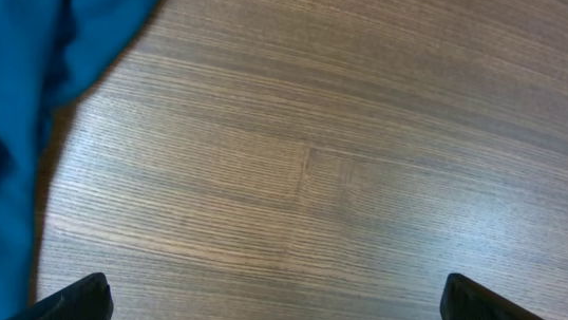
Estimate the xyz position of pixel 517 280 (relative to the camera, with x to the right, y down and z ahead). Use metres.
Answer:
(0.202, 0.104, 0.293)

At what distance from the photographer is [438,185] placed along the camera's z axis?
0.28 m

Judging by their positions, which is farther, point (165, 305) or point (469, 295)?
point (165, 305)

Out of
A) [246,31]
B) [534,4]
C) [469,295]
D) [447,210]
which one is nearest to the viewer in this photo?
[469,295]

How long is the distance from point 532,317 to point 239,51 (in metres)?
0.23

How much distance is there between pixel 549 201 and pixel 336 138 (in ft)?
0.68

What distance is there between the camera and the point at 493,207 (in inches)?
11.49

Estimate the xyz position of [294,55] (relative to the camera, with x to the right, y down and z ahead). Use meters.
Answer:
(0.008, -0.080, 0.263)

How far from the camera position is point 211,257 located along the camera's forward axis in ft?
0.80

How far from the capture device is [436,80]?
0.941 feet

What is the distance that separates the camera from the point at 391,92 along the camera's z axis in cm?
27.8

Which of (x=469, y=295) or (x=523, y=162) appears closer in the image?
(x=469, y=295)

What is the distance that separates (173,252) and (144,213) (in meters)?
0.03

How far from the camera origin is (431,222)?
28.0 cm

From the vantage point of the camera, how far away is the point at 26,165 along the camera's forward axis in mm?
205

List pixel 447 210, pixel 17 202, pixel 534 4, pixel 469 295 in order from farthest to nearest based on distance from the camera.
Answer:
pixel 534 4 > pixel 447 210 > pixel 17 202 > pixel 469 295

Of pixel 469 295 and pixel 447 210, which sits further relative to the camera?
pixel 447 210

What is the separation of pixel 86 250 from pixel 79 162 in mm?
60

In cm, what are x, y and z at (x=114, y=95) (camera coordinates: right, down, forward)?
(-11.7, -4.5, 23.6)

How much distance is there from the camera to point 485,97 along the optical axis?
0.970 ft

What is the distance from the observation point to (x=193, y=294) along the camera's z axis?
24.0 centimetres

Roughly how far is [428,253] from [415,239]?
0.02 m

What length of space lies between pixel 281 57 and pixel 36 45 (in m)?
0.16
